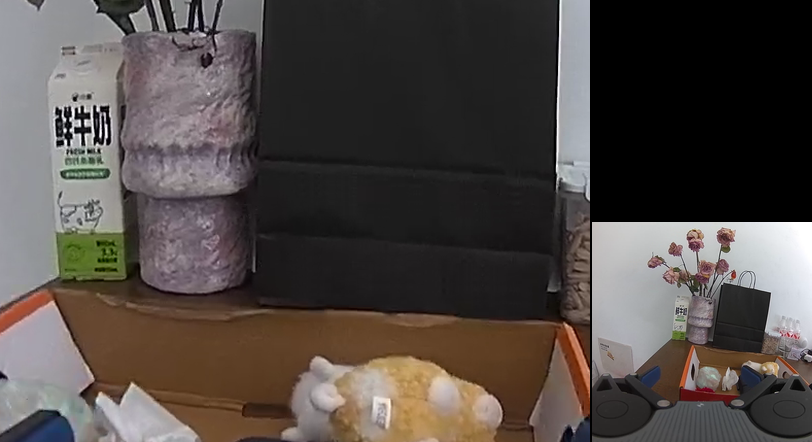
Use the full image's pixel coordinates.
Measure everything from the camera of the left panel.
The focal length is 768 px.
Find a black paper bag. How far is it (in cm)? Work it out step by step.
Position in the image: (410, 123)
Endpoints: (262, 64), (556, 77)
Size in the image = sqrt((556 - 262)^2 + (77 - 64)^2) = 294 px
True size ≈ 24.6 cm
Distance from the camera = focal length * true size / size in the image = 768 * 24.6 / 294 = 64.3 cm
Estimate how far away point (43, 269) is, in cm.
87.9
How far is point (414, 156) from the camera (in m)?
0.627
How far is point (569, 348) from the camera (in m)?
0.391
